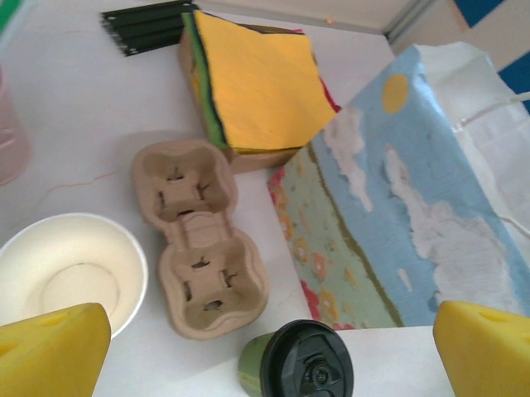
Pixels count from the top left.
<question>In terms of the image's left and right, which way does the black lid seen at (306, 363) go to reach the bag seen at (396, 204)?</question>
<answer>right</answer>
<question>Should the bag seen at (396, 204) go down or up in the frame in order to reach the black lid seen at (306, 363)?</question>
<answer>down</answer>
